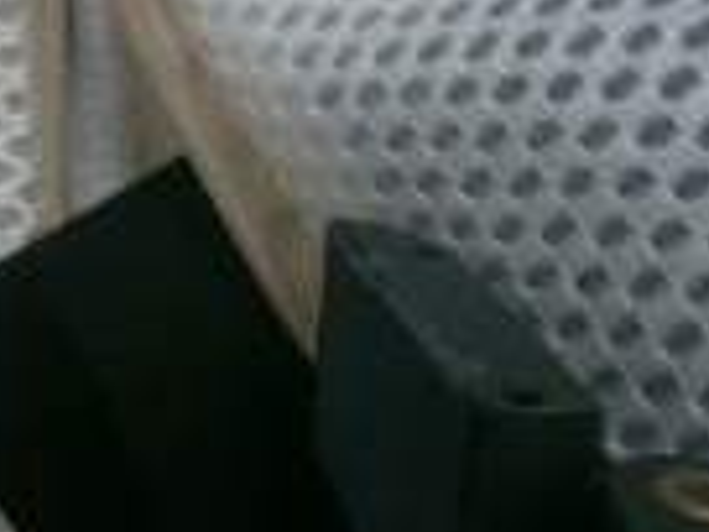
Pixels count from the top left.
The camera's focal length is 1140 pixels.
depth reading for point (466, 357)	0.082 m.
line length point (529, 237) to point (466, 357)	0.036 m.
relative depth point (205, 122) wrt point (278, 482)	0.021 m.
